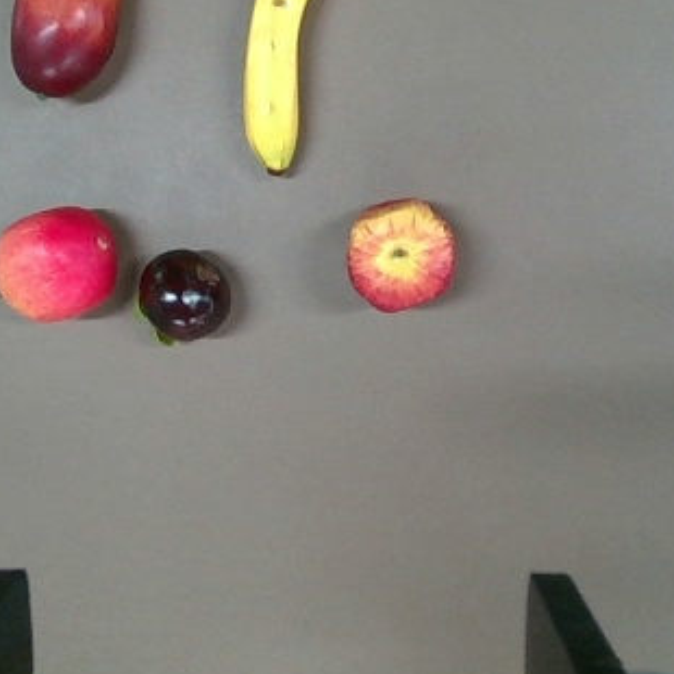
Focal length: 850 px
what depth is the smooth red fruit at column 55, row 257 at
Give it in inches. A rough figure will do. 21 in
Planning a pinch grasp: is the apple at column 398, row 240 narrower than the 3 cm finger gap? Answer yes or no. no
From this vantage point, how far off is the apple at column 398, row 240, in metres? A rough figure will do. 0.51 m
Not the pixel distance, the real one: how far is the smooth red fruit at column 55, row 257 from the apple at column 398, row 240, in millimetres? 217 mm
